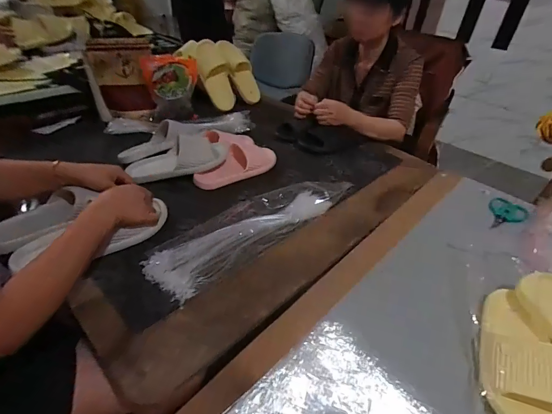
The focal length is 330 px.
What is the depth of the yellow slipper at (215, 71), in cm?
122.1
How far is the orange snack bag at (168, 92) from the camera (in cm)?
106.0
